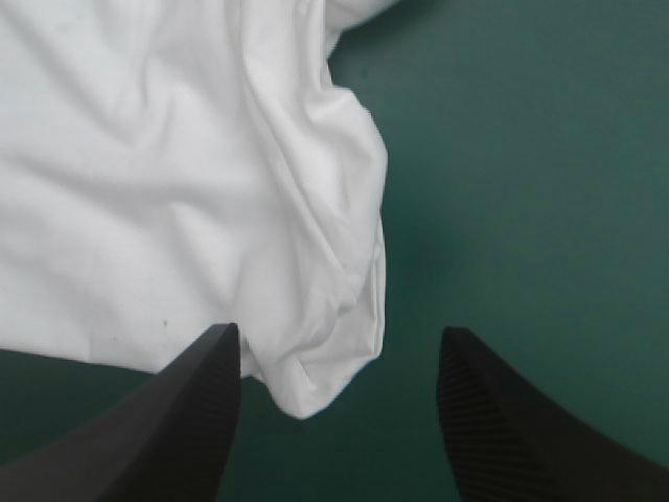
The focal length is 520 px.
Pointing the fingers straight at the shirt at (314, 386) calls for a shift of 0.011 m to the left and 0.085 m down.
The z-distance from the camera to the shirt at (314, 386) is 0.246 m.
